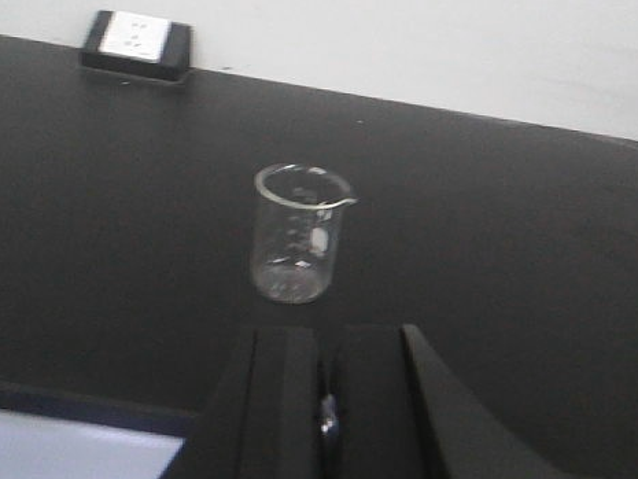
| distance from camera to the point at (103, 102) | 89cm |
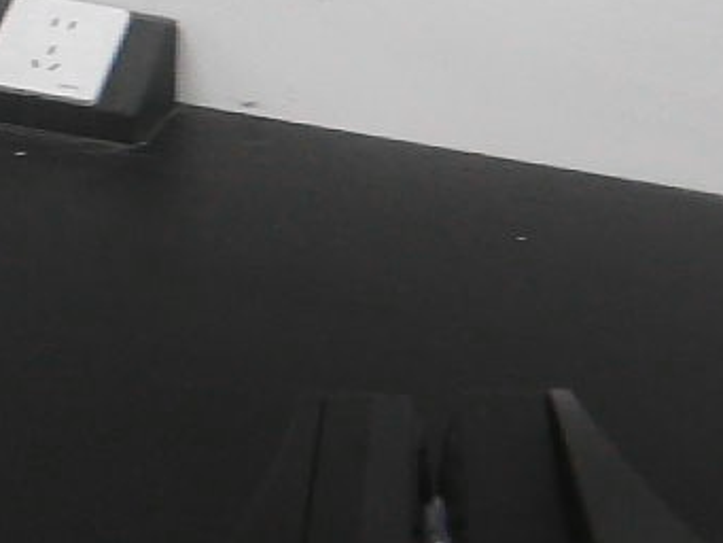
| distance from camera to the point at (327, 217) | 69cm |
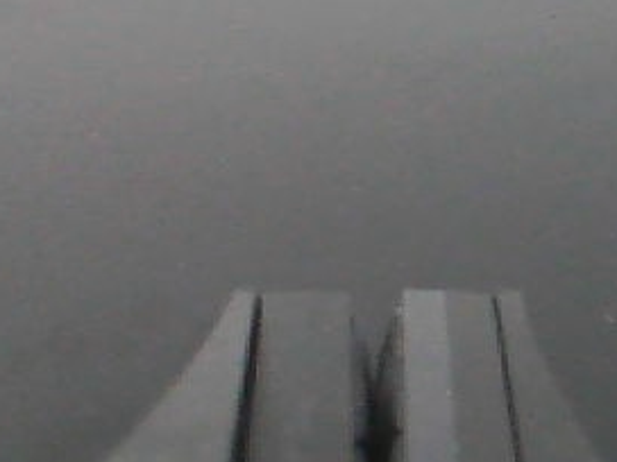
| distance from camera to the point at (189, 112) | 39cm |
